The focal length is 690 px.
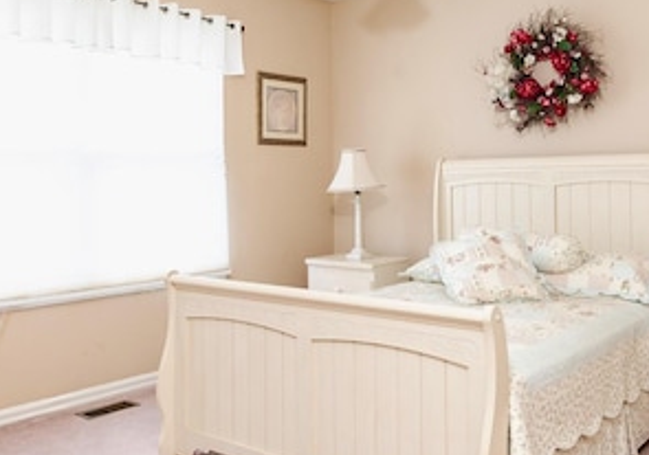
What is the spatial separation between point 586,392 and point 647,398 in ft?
2.57

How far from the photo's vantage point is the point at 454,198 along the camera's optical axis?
171 inches

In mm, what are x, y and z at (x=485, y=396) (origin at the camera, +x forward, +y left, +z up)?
(1933, -445, -466)

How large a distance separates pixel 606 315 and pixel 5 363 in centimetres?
274

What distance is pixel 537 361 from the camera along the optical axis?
2.20 meters

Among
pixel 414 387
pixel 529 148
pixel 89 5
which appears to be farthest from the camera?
pixel 529 148

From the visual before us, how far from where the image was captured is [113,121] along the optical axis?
146 inches

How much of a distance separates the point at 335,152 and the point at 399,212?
27.6 inches

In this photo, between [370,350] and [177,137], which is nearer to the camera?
[370,350]

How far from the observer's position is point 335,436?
236cm

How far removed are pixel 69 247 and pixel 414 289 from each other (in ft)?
5.80

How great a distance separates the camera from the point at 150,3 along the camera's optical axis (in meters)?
3.79

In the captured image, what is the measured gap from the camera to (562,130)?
4.00 m

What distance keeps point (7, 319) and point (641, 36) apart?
358 centimetres

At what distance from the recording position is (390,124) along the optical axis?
478 centimetres

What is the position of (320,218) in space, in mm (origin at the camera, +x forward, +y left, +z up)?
(5030, 30, 70)

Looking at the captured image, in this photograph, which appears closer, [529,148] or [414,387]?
[414,387]

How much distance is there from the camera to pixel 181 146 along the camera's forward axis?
405 cm

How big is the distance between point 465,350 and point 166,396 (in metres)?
1.40

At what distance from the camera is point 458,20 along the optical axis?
14.4 ft

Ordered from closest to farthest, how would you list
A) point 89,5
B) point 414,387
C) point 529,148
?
point 414,387 < point 89,5 < point 529,148

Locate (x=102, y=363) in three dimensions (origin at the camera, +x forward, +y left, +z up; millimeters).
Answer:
(3747, 1182, -721)

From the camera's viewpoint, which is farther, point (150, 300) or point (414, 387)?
point (150, 300)
